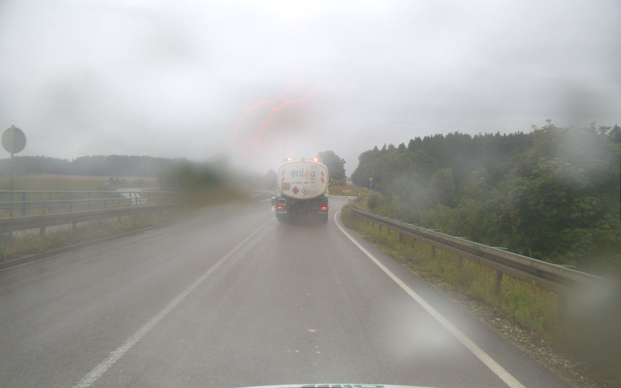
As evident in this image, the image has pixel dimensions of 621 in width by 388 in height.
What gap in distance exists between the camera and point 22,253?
1106cm

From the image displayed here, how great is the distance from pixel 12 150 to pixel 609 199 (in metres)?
15.5

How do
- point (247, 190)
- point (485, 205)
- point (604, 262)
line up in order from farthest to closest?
point (247, 190)
point (485, 205)
point (604, 262)

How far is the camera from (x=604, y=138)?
51.3 ft

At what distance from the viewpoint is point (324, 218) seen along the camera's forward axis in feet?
78.8

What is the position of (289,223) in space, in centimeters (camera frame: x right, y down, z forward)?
(-119, 143, 2395)

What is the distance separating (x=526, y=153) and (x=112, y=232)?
43.1ft

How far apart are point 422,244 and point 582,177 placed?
7.11 metres

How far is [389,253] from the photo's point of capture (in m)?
13.4

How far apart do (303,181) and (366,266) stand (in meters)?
13.3

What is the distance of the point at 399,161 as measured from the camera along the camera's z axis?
48151 mm

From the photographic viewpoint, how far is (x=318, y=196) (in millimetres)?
23959

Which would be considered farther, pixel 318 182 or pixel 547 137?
pixel 318 182

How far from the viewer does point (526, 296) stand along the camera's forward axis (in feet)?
24.1

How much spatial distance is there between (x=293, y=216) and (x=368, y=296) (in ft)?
53.5

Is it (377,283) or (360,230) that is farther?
(360,230)

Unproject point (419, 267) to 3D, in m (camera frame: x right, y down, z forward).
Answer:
(2.15, 1.52, 10.82)

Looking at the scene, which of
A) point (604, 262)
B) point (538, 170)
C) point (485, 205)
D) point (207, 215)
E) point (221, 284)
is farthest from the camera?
point (207, 215)

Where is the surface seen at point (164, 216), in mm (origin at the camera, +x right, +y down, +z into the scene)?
(-7045, 1149, 24285)

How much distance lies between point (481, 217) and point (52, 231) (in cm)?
1216

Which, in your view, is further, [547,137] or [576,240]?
[547,137]

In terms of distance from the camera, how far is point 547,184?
47.1 ft

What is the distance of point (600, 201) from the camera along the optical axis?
52.4 feet
